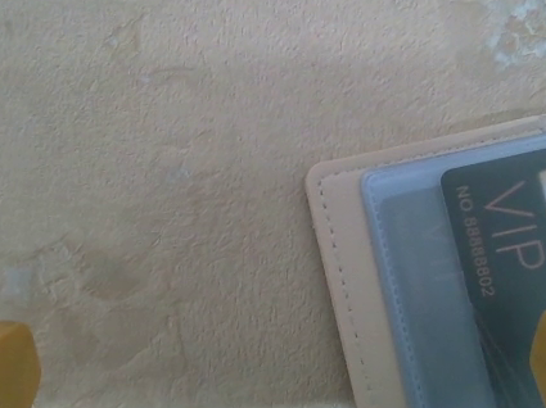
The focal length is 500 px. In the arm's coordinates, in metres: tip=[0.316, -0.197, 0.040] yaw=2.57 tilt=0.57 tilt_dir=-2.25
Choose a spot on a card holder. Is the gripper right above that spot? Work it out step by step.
Card holder: pixel (338, 273)
Where the gripper would land: (271, 311)
Gap right in the picture ≈ 0.016 m
Gap up in the picture ≈ 0.009 m
Picture right, in the arm's axes = (cos(yaw), sin(yaw)) = (cos(2.57), sin(2.57)) = (-0.841, 0.541)
Picture up, in the arm's axes = (-sin(yaw), cos(yaw)) = (-0.541, -0.841)
Move = gap right × picture right + gap up × picture up = 0.016 × (-0.841, 0.541) + 0.009 × (-0.541, -0.841) = (-0.018, 0.001) m
Goal = tip + move = (0.316, -0.197) + (-0.018, 0.001) = (0.298, -0.196) m
Distance to move = √((-0.018)² + 0.001²) = 0.018 m
Lined up (within 0.02 m)? 0.018 < 0.02, so yes
